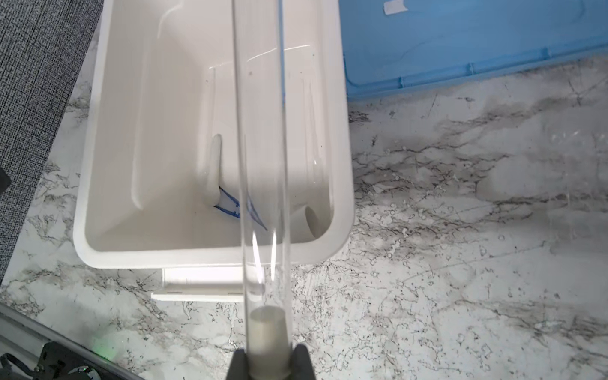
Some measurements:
Q: Can you tell me which is farther away, the spot at pixel (28, 358) or the spot at pixel (274, 278)? Answer in a sentence.
A: The spot at pixel (28, 358) is further away.
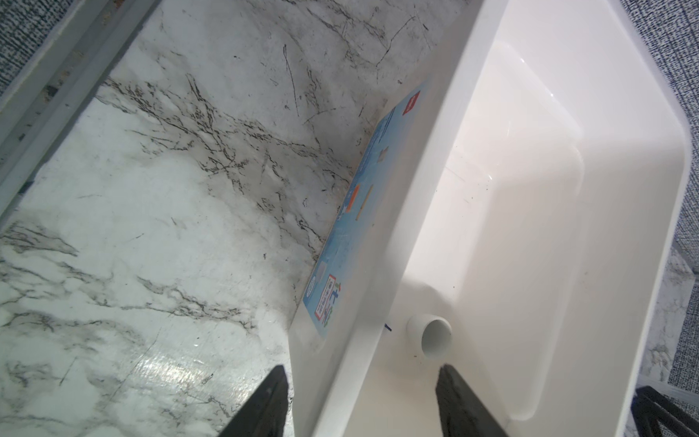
Q: Can you tell me which is farther away, the spot at pixel (381, 14) or the spot at pixel (572, 366)? Answer in a sentence.
A: The spot at pixel (381, 14) is further away.
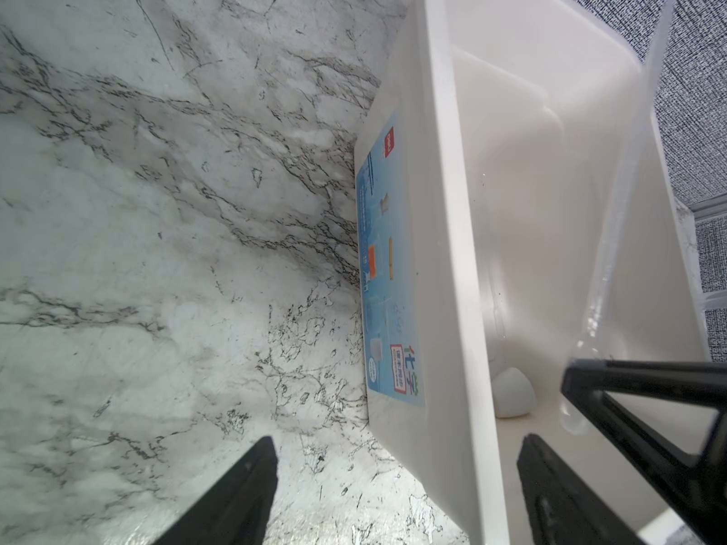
Q: Can you tell me which is farther away, the spot at pixel (322, 268) or the spot at pixel (434, 483)? Answer in a sentence.
A: The spot at pixel (322, 268) is further away.
